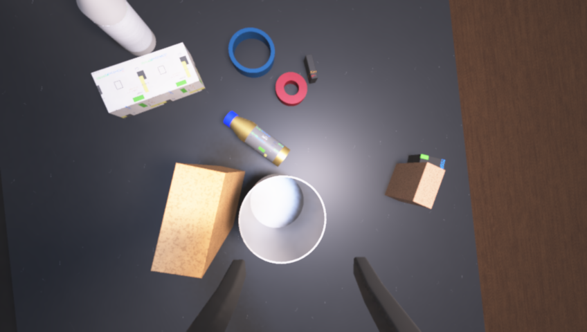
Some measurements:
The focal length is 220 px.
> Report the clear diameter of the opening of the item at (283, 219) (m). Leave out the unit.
0.114
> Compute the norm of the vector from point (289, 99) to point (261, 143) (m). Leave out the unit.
0.113
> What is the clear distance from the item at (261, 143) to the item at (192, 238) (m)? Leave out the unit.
0.047
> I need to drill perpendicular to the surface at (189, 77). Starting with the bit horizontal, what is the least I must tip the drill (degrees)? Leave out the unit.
90
